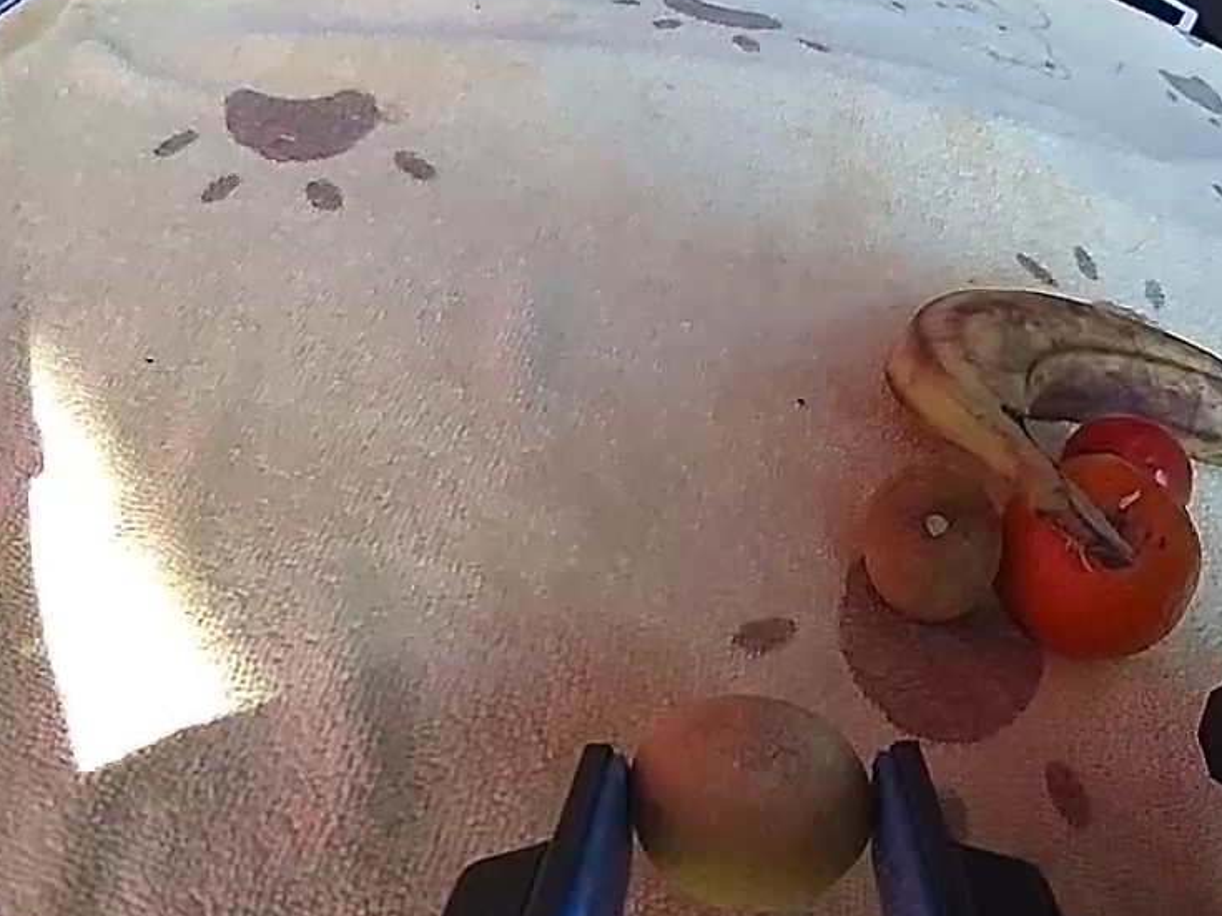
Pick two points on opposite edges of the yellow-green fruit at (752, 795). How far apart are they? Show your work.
True span ≈ 2.6 cm
Opposite edges: (746, 694), (760, 911)
Apparent span = √((760 − 746)² + (911 − 694)²) = 217 px
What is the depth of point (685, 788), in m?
0.113
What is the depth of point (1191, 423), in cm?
23.2
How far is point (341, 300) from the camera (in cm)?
19.2
